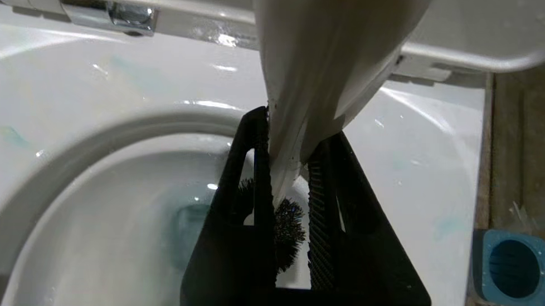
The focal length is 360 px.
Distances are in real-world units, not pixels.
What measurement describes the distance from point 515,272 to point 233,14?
1.807 ft

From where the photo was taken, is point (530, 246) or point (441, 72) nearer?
point (441, 72)

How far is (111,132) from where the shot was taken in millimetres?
247

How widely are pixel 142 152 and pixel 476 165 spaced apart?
264mm

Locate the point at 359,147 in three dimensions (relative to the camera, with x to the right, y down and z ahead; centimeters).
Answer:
(6.2, -0.5, 26.4)

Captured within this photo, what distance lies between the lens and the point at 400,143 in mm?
269

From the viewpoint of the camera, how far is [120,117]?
238 millimetres

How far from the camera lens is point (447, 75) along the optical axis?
0.260 meters

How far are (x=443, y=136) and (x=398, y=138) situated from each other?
3.5 centimetres

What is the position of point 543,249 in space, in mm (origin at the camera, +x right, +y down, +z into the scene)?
(386, 137, 538)

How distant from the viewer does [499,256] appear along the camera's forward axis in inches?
20.96

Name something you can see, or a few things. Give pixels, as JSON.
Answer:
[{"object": "white handle", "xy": [316, 21]}, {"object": "bristles", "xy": [287, 232]}]

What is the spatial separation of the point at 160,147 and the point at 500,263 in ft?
1.654

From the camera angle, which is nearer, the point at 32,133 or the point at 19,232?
the point at 32,133

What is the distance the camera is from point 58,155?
23.0cm

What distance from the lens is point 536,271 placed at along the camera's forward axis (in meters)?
0.531

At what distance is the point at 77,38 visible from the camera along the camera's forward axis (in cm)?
23.7

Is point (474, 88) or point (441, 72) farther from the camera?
point (474, 88)
